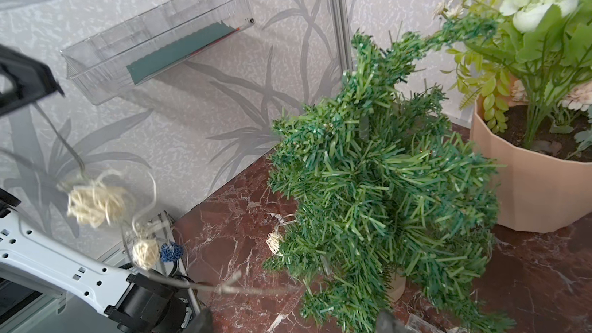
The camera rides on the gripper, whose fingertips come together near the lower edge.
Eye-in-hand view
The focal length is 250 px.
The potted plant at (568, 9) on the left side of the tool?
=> No
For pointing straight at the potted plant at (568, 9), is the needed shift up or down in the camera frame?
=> Up
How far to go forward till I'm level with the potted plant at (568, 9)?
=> 24.4 cm
